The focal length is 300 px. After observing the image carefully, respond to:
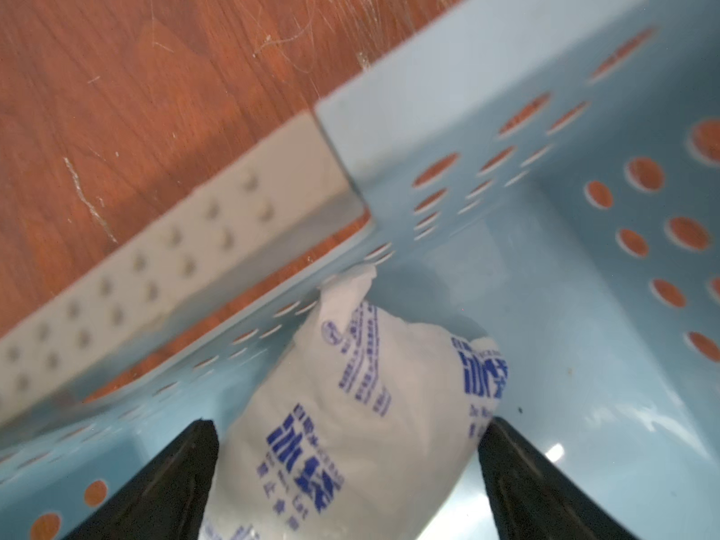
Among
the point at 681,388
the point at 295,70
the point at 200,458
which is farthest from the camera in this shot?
the point at 295,70

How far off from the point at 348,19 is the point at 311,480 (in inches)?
6.05

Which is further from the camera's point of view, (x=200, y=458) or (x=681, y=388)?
(x=681, y=388)

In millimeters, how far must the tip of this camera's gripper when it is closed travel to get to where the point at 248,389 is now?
51

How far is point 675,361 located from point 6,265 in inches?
10.96

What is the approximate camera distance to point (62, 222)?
139 millimetres

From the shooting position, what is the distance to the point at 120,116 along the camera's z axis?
0.136 metres

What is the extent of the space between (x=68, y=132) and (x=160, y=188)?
0.194 ft

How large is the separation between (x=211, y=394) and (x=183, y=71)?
0.440 ft

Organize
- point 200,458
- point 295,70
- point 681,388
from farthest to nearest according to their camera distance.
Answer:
point 295,70
point 681,388
point 200,458

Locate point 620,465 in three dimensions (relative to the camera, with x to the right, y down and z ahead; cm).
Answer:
(8.6, 6.1, 10.5)

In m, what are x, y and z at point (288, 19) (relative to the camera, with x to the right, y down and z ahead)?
(-0.031, -0.100, 0.127)

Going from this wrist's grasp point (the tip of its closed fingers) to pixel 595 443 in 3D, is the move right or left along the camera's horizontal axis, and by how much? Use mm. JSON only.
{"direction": "right", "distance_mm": 83}

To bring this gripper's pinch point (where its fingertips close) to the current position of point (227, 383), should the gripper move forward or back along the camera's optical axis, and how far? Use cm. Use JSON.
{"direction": "forward", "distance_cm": 2.9}

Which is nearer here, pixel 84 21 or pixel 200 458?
pixel 200 458

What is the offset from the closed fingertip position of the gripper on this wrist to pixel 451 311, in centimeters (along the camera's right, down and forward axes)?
(3.7, -3.5, 1.8)

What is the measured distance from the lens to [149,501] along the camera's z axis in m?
0.062

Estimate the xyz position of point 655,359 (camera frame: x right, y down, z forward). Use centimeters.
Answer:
(9.6, 2.7, 10.4)

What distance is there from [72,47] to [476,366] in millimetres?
223

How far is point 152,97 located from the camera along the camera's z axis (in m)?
0.134

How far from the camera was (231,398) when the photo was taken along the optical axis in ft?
0.408

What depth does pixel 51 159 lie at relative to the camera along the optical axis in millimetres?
141

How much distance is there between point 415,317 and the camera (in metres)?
0.116

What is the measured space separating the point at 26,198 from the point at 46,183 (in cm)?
1.4

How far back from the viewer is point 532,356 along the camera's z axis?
11.0cm

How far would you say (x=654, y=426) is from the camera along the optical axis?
10.4cm

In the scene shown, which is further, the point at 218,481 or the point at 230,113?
the point at 230,113
